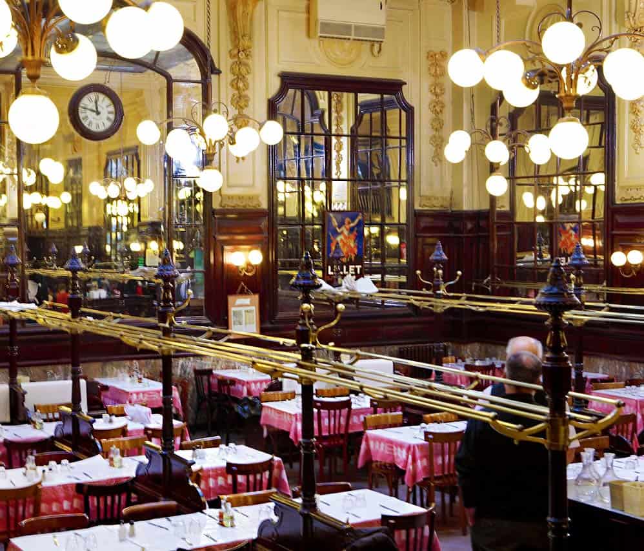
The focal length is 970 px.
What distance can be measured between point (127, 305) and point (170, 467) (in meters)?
6.39

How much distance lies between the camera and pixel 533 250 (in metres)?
12.8

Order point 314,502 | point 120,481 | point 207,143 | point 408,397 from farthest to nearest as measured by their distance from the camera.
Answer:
point 207,143 > point 120,481 > point 314,502 > point 408,397

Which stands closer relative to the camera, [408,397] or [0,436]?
[408,397]

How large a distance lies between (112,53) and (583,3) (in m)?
5.92

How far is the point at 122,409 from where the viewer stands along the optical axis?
937 cm

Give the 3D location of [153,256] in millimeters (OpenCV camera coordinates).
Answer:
(-2176, -250, 12500)

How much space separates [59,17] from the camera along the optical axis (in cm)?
482

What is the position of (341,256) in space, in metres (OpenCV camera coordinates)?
(0.26, -0.25, 13.18)

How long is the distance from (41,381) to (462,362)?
544 cm

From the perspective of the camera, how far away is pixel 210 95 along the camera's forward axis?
1238 centimetres

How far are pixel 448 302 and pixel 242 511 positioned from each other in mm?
2459

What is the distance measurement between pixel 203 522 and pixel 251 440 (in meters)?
5.67

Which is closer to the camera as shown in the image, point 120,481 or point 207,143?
point 120,481

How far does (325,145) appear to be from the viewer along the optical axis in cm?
1323

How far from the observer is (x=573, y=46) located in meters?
5.83

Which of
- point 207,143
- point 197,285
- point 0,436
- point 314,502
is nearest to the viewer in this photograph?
point 314,502

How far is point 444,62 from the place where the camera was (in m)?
13.9

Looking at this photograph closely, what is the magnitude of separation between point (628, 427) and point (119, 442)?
4729mm

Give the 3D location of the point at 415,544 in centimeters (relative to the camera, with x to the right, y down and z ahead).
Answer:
(56, 161, 580)

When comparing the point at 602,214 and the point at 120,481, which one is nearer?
the point at 120,481

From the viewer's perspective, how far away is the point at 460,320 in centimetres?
1390

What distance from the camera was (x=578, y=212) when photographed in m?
12.2
